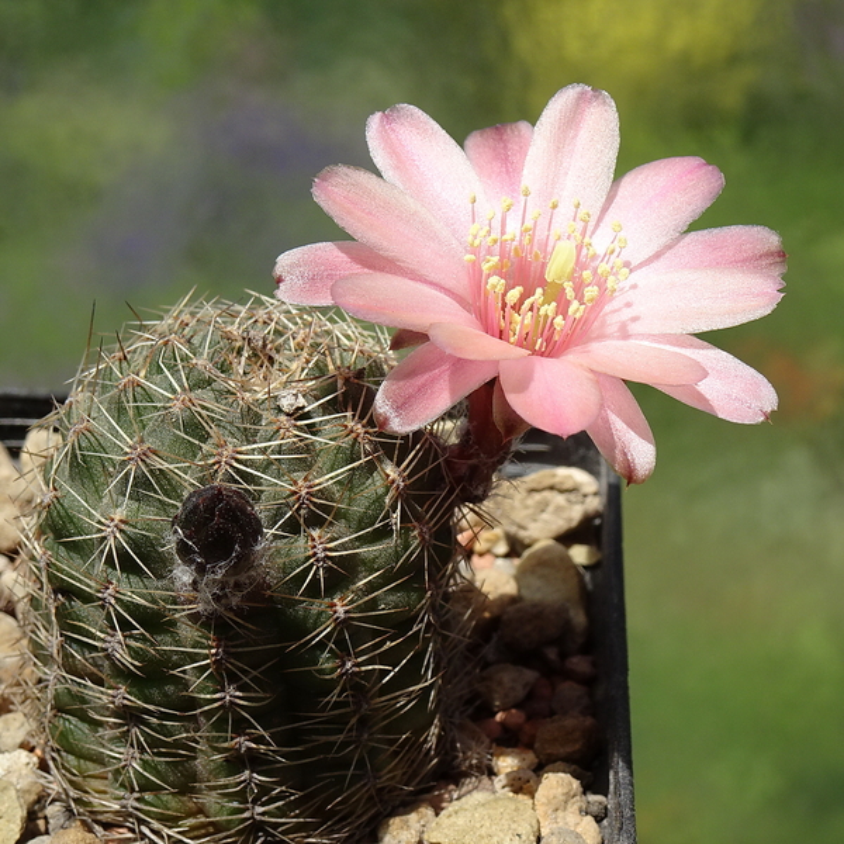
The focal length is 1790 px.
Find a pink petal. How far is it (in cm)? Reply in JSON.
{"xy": [701, 284], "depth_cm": 14.8}
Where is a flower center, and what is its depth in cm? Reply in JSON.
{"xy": [540, 275], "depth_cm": 15.4}
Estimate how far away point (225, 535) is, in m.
0.143
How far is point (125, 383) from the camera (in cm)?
15.5
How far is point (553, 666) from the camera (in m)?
0.190
